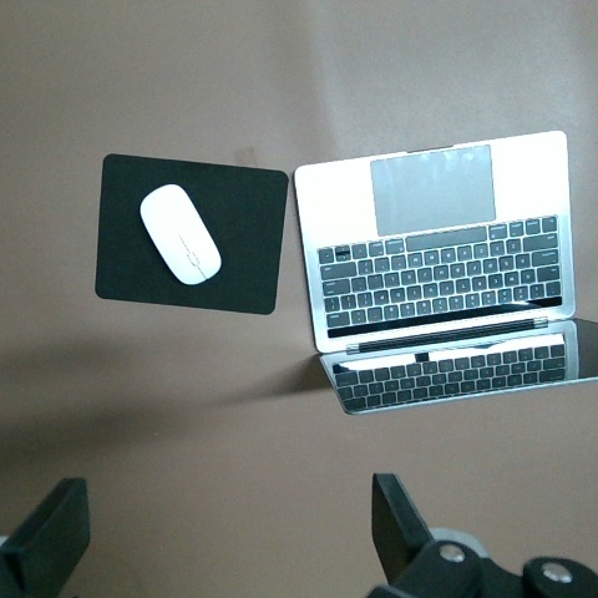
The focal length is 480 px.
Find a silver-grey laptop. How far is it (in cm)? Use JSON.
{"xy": [437, 249], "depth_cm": 54.0}
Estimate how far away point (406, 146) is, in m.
0.53
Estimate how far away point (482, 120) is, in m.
0.53
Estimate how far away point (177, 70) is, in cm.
51.9
